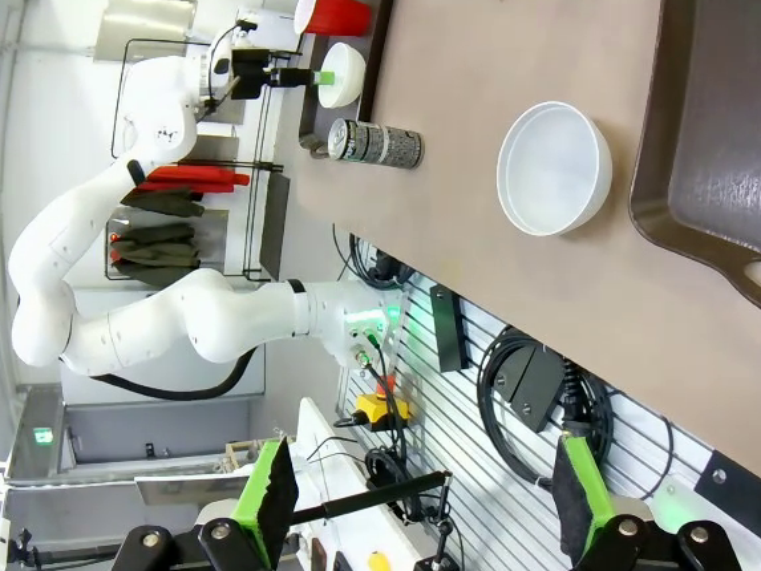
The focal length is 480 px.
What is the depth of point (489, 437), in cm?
71.6
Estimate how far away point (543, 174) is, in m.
0.43
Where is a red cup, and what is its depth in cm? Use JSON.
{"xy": [327, 12], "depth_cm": 65.4}
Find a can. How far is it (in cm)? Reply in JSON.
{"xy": [353, 141], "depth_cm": 56.2}
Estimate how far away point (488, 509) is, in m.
0.74
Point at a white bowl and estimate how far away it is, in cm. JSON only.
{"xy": [555, 162], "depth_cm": 42.0}
